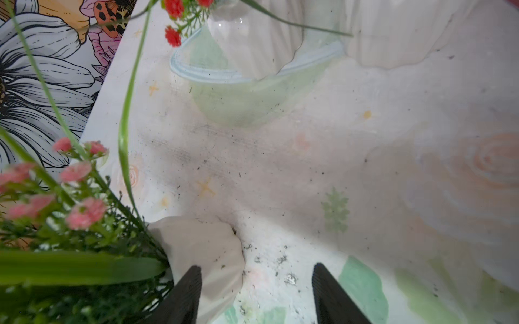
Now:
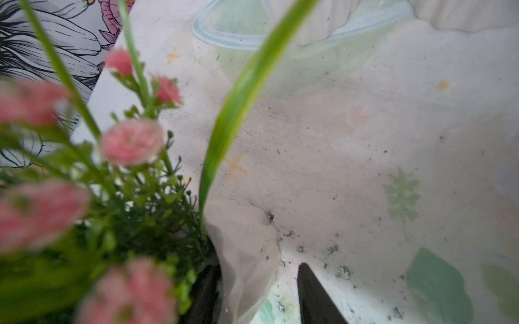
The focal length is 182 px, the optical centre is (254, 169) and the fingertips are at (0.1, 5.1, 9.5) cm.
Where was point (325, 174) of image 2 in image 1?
[276, 194]
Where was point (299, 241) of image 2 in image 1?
[256, 253]
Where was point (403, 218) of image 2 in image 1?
[337, 231]
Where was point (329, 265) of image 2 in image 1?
[279, 273]
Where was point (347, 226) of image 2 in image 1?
[293, 238]
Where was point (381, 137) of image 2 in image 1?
[320, 160]
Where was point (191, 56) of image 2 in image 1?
[169, 88]
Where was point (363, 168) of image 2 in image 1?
[305, 188]
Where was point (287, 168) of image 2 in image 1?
[247, 189]
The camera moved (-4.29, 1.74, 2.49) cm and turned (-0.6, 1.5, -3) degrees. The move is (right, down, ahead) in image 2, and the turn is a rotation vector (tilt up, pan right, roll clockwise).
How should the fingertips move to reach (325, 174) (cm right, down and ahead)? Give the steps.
Same point in image 1: (276, 194)
Lens distortion: small
Corrected for the turn = (276, 194) rotated by (0.6, -1.5, 3) degrees = (270, 193)
Shift in x = 270 - 325 = -55 px
Pixels from centre = 270 - 254 = 16 px
Depth = (focal length * move right - pixels from centre * move ahead) / shift = (182 * (-4.29) - 16 * 2.49) / (-55) = (-780.78 - 39.84) / (-55) = -820.62 / (-55) = 14.9 cm
Right of the camera = (x - centre x) * depth / focal length = (325 - 254) * 14.9 / 182 = 5.8 cm
Down from the camera = (y - centre y) * depth / focal length = (174 - 169) * 14.9 / 182 = 0.4 cm
Offset = (right, down, depth) - fingertips = (5.8, 0.4, 14.9) - (0.1, 5.1, 9.5) = (5.7, -4.7, 5.4) cm
Between the fingers? no
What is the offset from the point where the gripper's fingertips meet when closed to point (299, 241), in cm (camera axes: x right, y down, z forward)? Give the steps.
Same point in image 1: (256, 253)
Lens distortion: small
Corrected for the turn = (256, 253) rotated by (0.6, -1.5, 3) degrees = (247, 251)
Shift in x = 247 - 299 = -52 px
Pixels from centre = 247 - 254 = -7 px
Depth = (focal length * move right - pixels from centre * move ahead) / shift = (182 * (-4.29) - (-7) * 2.49) / (-52) = (-780.78 - (-17.43)) / (-52) = -763.35 / (-52) = 14.7 cm
Right of the camera ≈ 3.6 cm
Down from the camera ≈ 5.5 cm
Offset = (right, down, depth) - fingertips = (3.6, 5.5, 14.7) - (0.1, 5.1, 9.5) = (3.5, 0.4, 5.2) cm
Between the fingers? no
